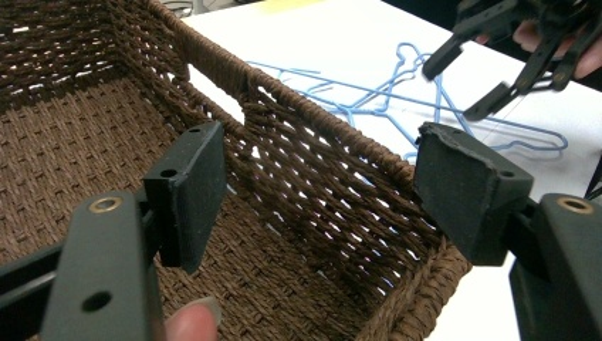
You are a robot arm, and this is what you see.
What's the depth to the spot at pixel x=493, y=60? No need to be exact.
52 centimeters.
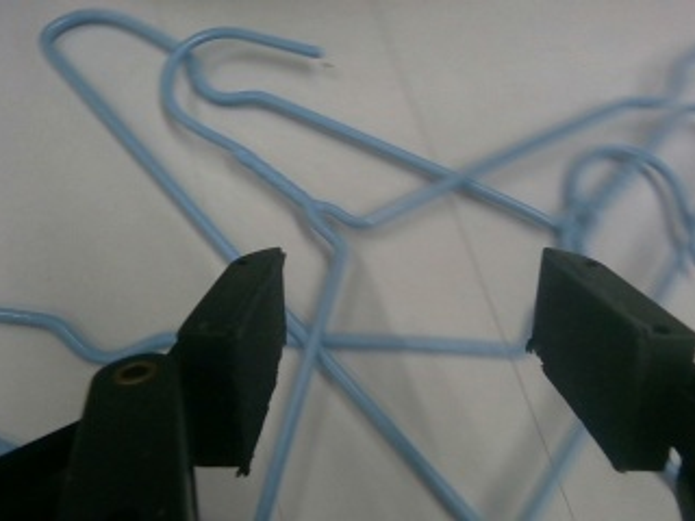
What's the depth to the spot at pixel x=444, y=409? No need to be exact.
16 centimeters.
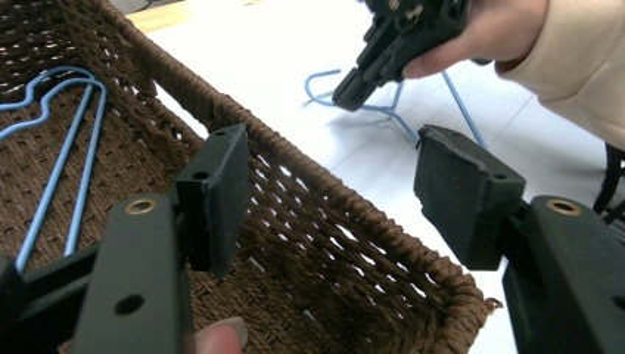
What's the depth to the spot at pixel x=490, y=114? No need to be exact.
39 centimeters.
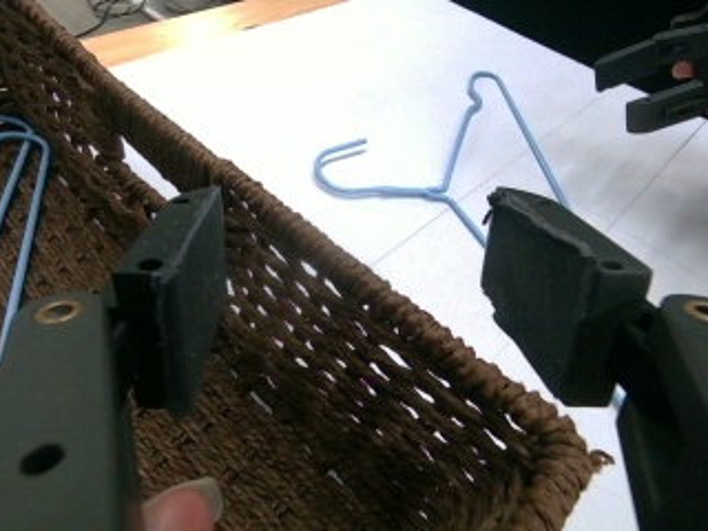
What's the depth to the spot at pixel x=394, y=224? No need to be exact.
34 centimeters.
